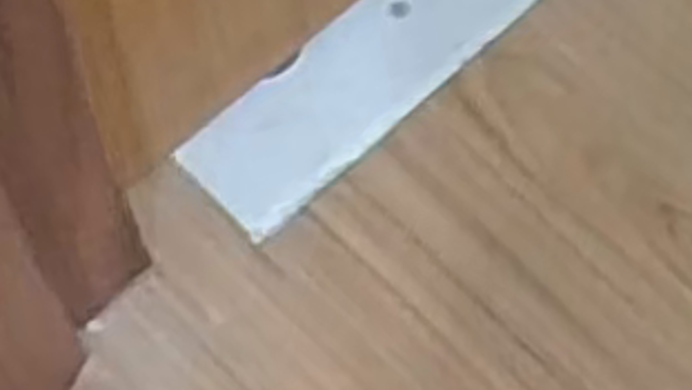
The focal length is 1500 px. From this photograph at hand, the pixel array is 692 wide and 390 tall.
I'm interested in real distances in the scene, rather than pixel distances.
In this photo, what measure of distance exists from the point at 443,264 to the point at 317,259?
0.054 m

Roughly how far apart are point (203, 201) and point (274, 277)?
0.046 metres

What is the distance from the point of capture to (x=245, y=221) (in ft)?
2.116

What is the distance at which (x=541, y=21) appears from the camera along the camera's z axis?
681 mm

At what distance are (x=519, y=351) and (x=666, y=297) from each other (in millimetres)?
69

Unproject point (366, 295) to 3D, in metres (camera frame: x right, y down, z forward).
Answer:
(0.009, 0.043, 0.637)

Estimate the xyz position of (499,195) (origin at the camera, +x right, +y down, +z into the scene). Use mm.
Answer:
(67, 0, 651)

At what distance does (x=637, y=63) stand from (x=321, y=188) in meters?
0.154

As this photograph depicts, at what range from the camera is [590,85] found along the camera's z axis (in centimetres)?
66.8

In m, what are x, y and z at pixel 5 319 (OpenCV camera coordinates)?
(-0.115, 0.042, 0.506)

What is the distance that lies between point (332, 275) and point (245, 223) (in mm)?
44

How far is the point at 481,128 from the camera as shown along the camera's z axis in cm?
66.2

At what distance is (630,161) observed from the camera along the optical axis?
2.153 ft

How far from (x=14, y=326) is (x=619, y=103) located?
0.291m

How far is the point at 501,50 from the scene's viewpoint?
677 mm

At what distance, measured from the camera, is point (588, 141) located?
0.659 meters

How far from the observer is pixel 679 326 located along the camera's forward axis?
0.634 meters

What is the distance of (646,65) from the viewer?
2.204 feet
